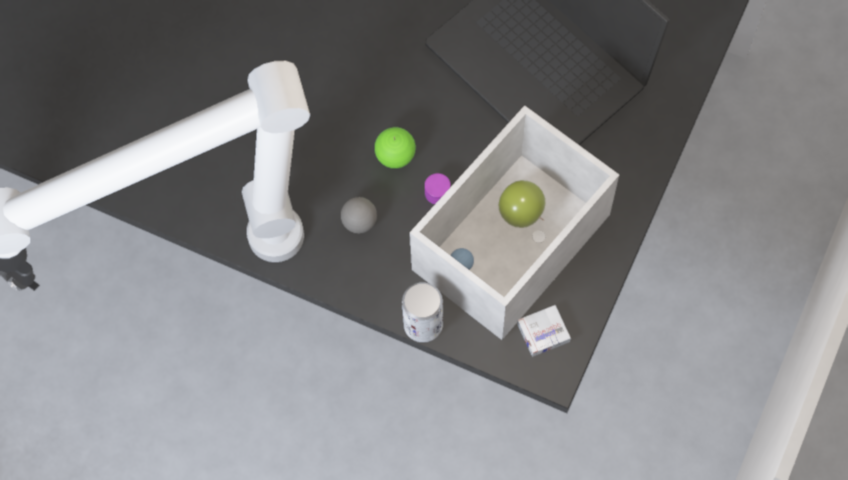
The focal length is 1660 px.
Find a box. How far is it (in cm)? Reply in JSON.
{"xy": [543, 330], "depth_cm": 281.0}
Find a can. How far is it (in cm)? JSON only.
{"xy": [422, 312], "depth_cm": 271.8}
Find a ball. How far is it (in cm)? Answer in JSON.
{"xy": [358, 215], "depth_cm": 285.1}
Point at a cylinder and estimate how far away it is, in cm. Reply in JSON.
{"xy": [436, 187], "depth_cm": 289.7}
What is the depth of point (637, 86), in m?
2.990
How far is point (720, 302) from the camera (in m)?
3.657
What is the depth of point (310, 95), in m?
3.006
